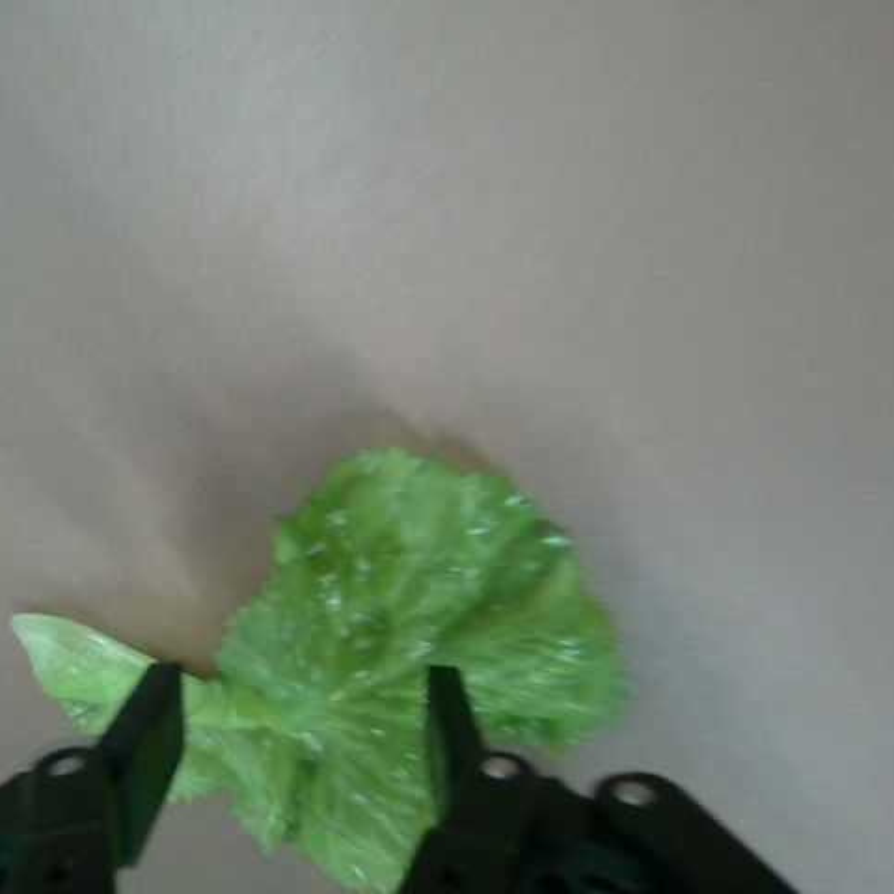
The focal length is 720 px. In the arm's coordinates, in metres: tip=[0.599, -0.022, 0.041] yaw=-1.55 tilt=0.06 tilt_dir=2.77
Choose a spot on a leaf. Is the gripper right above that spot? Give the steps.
Leaf: at (397, 617)
Spot straight below the gripper: (312, 662)
Offset right in the image ≈ 0.023 m
Offset up in the image ≈ 0.013 m
Image right, in the arm's axes = (cos(yaw), sin(yaw)) = (cos(-1.55), sin(-1.55)) = (0.021, -1.000)
Image up, in the arm's axes = (-sin(yaw), cos(yaw)) = (1.000, 0.021)
Move = offset right × image right + offset up × image up = 0.023 × (0.021, -1.000) + 0.013 × (1.000, 0.021) = (0.013, -0.023) m
Target = tip + move = (0.599, -0.022) + (0.013, -0.023) = (0.612, -0.045) m
Length of the move = √(0.013² + (-0.023)²) = 0.026 m
Lined up (within 0.02 m)? 0.026 ≥ 0.02, so no
